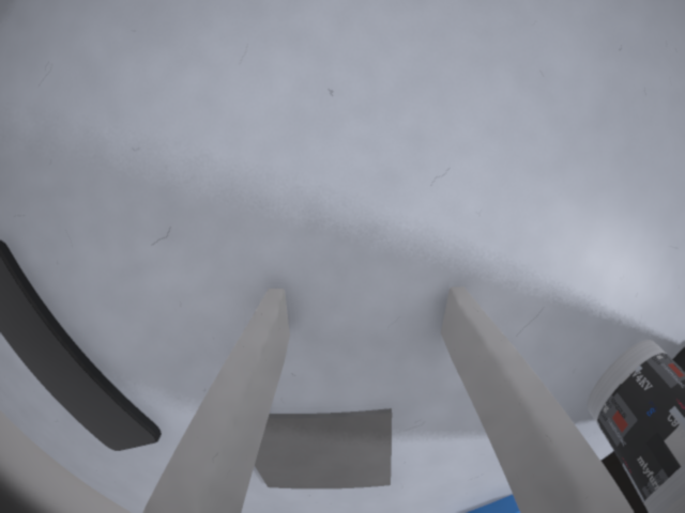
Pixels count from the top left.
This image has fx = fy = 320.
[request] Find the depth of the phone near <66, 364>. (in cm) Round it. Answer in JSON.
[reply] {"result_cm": 13}
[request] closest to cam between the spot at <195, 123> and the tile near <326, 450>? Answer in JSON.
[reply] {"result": "spot at <195, 123>"}
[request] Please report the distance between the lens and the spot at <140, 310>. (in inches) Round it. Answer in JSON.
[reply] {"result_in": 5}
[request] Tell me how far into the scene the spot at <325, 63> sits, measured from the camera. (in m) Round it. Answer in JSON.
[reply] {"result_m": 0.09}
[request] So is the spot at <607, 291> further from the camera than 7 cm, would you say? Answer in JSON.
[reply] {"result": true}
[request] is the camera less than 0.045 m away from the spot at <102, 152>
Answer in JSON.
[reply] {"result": false}
